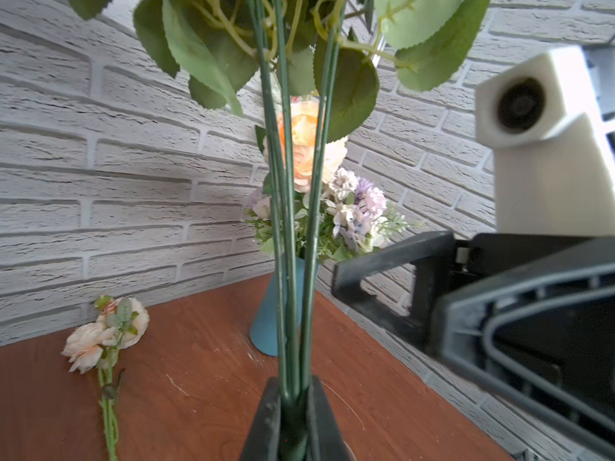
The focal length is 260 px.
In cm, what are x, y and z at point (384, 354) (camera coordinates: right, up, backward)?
(20.2, -30.8, -68.3)

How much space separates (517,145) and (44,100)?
0.471m

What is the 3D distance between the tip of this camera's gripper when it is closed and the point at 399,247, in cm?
8.2

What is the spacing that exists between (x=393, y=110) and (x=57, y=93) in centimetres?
68.3

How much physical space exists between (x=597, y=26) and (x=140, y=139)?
0.807 meters

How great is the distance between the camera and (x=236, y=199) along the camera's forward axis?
2.029 feet

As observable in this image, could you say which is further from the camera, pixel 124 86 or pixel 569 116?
pixel 124 86

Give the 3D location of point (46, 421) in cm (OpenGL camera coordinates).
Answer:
(-33.5, -22.8, -30.2)

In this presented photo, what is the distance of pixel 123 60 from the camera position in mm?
345

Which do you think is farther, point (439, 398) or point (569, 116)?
point (439, 398)

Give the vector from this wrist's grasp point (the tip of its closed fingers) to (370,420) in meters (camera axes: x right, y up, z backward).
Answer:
(0.128, -0.292, -0.406)

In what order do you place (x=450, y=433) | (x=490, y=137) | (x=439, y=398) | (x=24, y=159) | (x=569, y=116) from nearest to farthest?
1. (x=569, y=116)
2. (x=490, y=137)
3. (x=24, y=159)
4. (x=450, y=433)
5. (x=439, y=398)

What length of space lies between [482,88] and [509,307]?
107 millimetres

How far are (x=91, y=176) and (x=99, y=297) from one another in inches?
8.12

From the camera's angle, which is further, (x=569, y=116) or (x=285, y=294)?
(x=569, y=116)

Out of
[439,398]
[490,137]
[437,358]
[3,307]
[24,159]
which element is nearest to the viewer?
[437,358]

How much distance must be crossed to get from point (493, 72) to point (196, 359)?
2.664 ft

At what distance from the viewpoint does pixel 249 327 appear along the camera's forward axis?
57.4 cm

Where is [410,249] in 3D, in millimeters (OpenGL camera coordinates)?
(53, -10, -138)

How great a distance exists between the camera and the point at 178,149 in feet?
1.506

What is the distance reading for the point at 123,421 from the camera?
1.106ft

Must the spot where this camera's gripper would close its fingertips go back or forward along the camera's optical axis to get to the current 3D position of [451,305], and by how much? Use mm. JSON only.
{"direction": "back", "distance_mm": 21}

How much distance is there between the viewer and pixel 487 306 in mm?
75

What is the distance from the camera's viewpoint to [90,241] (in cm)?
41.2

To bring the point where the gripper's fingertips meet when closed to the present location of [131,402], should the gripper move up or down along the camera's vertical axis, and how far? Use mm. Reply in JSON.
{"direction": "down", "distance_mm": 184}

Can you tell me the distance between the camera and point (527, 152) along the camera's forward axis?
0.425 feet

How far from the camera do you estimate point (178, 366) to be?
434 mm
